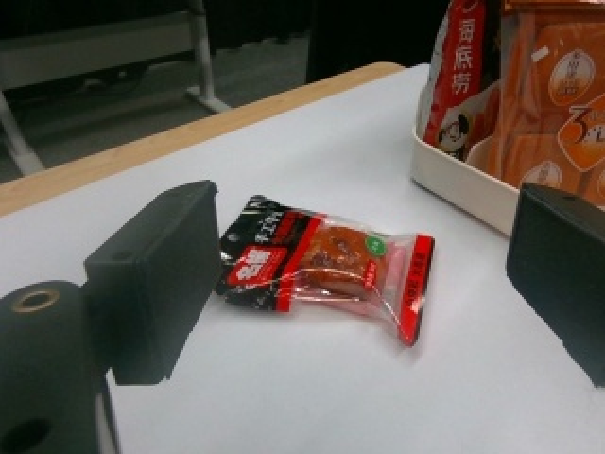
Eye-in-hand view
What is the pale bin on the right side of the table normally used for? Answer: It is normally used for holding and organising items.
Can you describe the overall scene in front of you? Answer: A packaged snack lies on a white tabletop with a wooden edge, between the two dark jaws of my gripper. To the right, a light-coloured bin holds more packaged goods. Behind the table, the background is dark, with a pale metal frame standing on the floor.
What's the distance from my viewpoint to the packet located at x=324, y=265? Use a full sentence. Answer: In this image, the depth of the packet located at x=324, y=265 is roughly 11.0 inches.
What is the distance between the spot at pixel x=337, y=67 and the spot at pixel x=0, y=129, measured point to point? Use a full sentence. Answer: The distance separating the spot at pixel x=337, y=67 and the spot at pixel x=0, y=129 is roughly 52.5 inches.
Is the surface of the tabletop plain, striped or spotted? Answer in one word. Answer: Plain
So how far is the spot at pixel x=33, y=44 from the packet located at x=324, y=265? Use a full sentence. Answer: The vector from the spot at pixel x=33, y=44 to the packet located at x=324, y=265 has a length of 62.9 inches.
